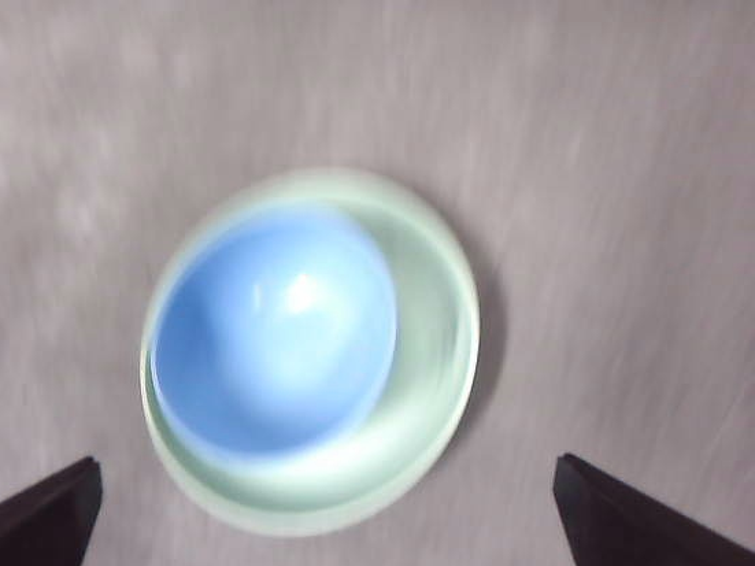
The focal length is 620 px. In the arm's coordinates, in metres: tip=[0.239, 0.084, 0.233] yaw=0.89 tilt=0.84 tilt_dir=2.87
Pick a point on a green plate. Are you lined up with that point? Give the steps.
Green plate: pixel (318, 492)
Going straight down, the gripper lands at: (499, 538)
Error right in the picture ≈ -0.093 m
Error up in the picture ≈ 0.024 m
Picture right, in the arm's axes = (cos(yaw), sin(yaw)) = (cos(0.89), sin(0.89)) = (0.629, 0.777)
Picture up, in the arm's axes = (-sin(yaw), cos(yaw)) = (-0.777, 0.629)
Move = error right · picture right + error up · picture up = -0.093 · (0.629, 0.777) + 0.024 · (-0.777, 0.629) = (-0.077, -0.057) m
Target = tip + move = (0.239, 0.084) + (-0.077, -0.057) = (0.162, 0.027) m
Length of the move = √((-0.077)² + (-0.057)²) = 0.096 m
Lined up (within 0.02 m)? 0.096 ≥ 0.02, so no
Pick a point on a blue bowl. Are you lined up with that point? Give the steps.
Blue bowl: pixel (276, 335)
Going straight down, the gripper lands at: (499, 538)
Error right in the picture ≈ -0.119 m
Error up in the picture ≈ 0.116 m
Picture right, in the arm's axes = (cos(yaw), sin(yaw)) = (cos(0.89), sin(0.89)) = (0.629, 0.777)
Picture up, in the arm's axes = (-sin(yaw), cos(yaw)) = (-0.777, 0.629)
Move = error right · picture right + error up · picture up = -0.119 · (0.629, 0.777) + 0.116 · (-0.777, 0.629) = (-0.165, -0.019) m
Target = tip + move = (0.239, 0.084) + (-0.165, -0.019) = (0.074, 0.065) m
Length of the move = √((-0.165)² + (-0.019)²) = 0.166 m
Lined up (within 0.02 m)? 0.166 ≥ 0.02, so no
